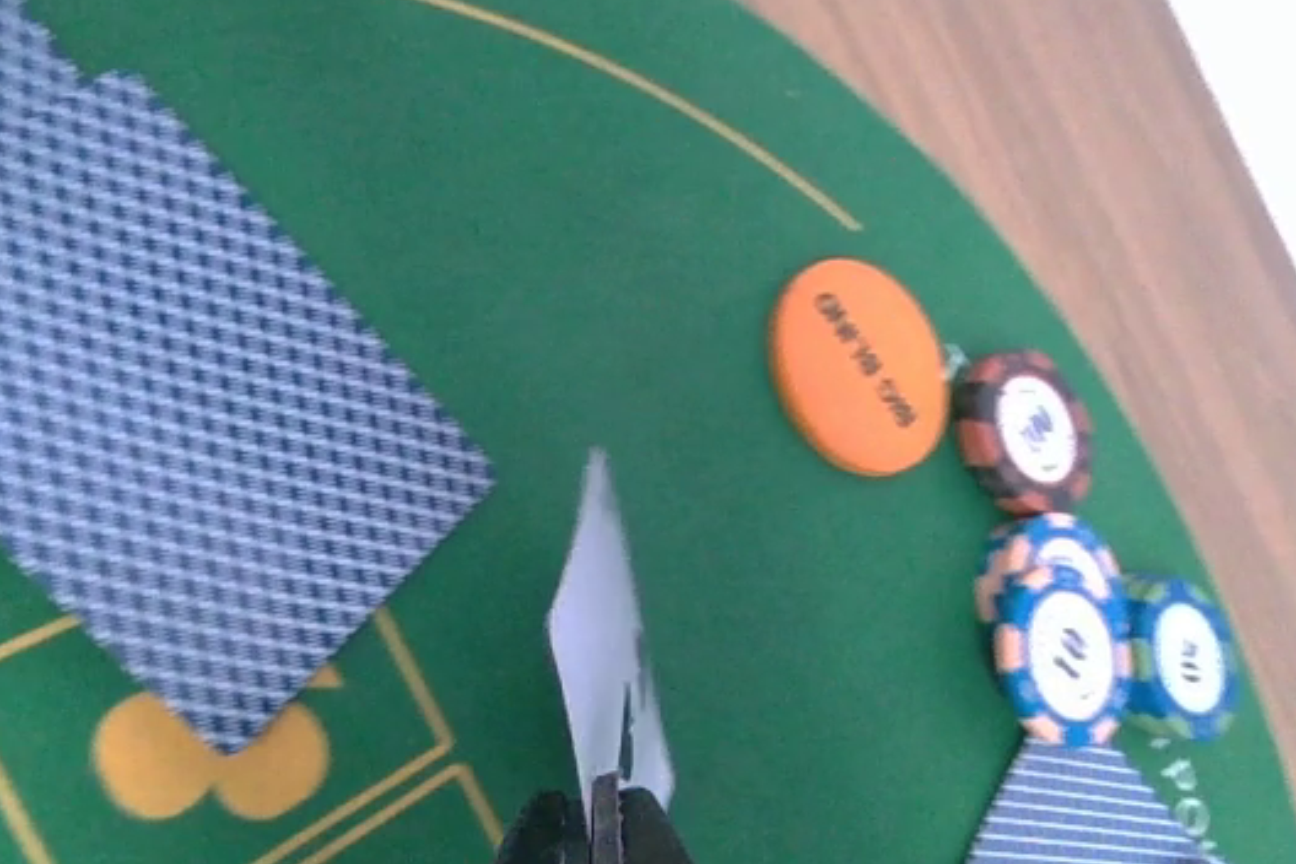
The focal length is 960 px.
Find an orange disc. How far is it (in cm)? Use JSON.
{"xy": [857, 352], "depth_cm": 20.8}
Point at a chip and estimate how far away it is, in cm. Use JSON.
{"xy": [1027, 435], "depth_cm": 22.1}
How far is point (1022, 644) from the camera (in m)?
0.20
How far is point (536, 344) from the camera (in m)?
0.17
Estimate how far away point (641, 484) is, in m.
0.18
